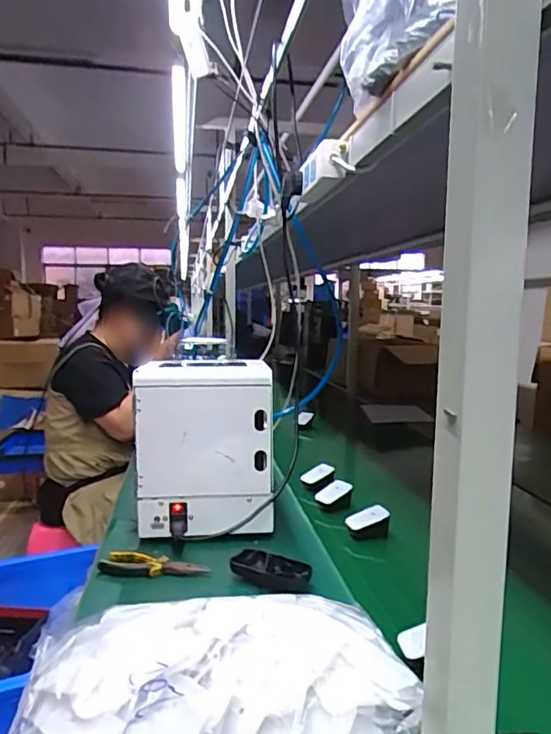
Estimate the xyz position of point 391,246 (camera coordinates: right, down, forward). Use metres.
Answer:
(0.360, -0.372, 1.687)

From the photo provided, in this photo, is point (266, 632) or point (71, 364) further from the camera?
point (71, 364)

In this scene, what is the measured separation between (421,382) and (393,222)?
2.215 ft

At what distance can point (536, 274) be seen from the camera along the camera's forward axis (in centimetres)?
254.4

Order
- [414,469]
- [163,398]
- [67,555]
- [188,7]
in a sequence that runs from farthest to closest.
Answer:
[414,469], [188,7], [67,555], [163,398]

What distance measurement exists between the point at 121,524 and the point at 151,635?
1.549ft

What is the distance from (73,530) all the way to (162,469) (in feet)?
2.64

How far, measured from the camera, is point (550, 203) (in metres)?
0.98

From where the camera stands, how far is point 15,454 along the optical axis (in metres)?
2.14

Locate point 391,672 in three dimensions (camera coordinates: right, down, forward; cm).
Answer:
(10.1, 26.6, 47.4)

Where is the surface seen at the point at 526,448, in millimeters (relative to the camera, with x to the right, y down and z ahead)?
(662, 215, 1436)

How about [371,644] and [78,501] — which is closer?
[371,644]

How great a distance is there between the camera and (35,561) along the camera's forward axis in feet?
3.54

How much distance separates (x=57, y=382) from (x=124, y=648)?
1.13 metres

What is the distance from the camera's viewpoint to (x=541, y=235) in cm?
240.7

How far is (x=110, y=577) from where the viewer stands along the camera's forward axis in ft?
2.47

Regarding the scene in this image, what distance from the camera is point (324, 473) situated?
1151mm

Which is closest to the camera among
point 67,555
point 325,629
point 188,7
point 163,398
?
point 325,629

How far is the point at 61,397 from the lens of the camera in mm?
1515

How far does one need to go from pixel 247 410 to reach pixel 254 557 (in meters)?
0.22

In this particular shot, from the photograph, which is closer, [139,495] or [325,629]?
[325,629]

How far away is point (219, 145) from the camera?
2.47 m

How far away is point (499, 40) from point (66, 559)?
1086 mm
